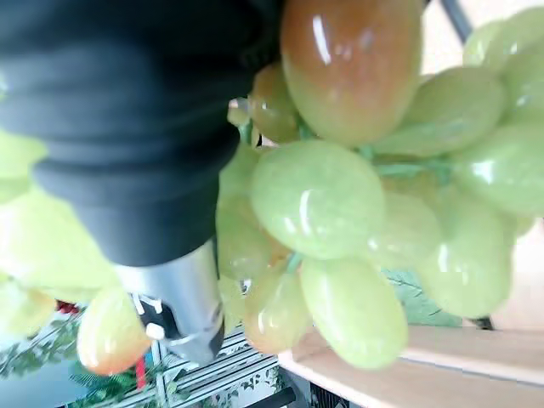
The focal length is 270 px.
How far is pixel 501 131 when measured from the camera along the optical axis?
0.257ft

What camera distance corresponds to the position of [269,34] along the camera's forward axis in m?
0.061

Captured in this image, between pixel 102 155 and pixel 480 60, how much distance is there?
0.460ft

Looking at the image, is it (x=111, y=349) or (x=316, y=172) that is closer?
(x=316, y=172)

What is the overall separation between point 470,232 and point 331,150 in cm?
5.3

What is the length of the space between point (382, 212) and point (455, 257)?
34 mm

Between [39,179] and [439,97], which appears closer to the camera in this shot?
[39,179]

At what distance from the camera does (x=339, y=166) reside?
69 mm

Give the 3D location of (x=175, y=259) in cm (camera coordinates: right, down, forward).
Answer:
(-2.1, 1.1, 6.7)

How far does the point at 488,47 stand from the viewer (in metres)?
0.097

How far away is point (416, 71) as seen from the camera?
0.067 metres

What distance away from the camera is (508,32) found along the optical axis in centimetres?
8.8

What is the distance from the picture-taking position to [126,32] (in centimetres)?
4.0

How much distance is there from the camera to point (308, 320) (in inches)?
3.86

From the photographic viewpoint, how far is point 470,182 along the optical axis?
0.083m

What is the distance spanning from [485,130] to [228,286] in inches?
3.82

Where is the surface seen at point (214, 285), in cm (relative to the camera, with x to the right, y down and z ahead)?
(-1.3, 2.0, 8.0)

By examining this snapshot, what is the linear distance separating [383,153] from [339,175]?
0.029 m

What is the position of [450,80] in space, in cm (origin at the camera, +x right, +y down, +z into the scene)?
(5.4, -3.9, 7.6)

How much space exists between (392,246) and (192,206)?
6.0 centimetres
